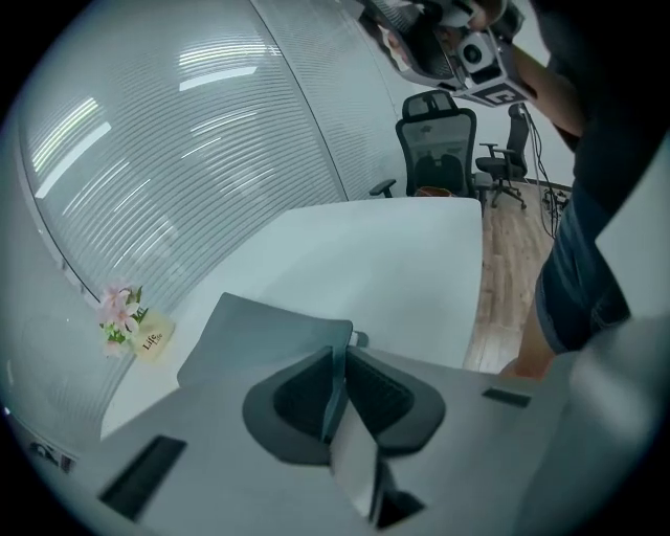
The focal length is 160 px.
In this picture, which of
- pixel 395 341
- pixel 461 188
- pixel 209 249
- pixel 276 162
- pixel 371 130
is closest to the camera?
pixel 395 341

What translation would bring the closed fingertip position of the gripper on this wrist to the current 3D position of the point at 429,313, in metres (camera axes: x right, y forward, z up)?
(0.074, 0.015, 0.014)

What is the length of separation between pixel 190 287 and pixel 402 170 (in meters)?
1.668

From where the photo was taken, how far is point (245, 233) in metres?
0.504

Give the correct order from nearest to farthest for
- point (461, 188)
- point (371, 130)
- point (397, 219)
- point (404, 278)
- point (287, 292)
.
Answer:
point (404, 278) → point (287, 292) → point (397, 219) → point (461, 188) → point (371, 130)

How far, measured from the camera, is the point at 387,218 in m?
0.261

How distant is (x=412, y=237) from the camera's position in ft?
0.664

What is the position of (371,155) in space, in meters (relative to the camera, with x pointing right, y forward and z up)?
(0.226, 0.886, 0.740)

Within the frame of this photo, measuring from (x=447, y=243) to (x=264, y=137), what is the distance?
0.675m

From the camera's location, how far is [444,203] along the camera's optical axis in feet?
0.768

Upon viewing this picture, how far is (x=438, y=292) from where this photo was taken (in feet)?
0.440

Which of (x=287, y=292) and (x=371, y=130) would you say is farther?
(x=371, y=130)

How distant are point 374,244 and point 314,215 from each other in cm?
24.3

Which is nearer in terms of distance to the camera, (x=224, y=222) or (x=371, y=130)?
(x=224, y=222)

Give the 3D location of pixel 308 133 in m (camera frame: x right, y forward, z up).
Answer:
(-0.125, 0.570, 0.605)

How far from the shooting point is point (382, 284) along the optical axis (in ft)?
0.549

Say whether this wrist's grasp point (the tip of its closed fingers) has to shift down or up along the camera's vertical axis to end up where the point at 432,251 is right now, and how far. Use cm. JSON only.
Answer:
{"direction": "up", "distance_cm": 7.4}

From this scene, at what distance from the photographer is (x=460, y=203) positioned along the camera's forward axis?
0.220 m

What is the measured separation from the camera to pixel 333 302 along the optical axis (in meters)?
0.175

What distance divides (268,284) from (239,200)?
15.79 inches

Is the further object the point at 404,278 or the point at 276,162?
the point at 276,162

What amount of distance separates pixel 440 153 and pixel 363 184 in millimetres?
530

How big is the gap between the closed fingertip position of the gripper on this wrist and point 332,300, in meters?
0.070

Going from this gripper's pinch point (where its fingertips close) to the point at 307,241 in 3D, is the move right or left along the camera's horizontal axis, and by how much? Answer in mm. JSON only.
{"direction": "left", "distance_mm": 66}

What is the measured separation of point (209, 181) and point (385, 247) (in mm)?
558

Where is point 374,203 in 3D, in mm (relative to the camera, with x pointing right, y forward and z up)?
(83, 327, 143)

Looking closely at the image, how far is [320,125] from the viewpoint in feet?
1.934
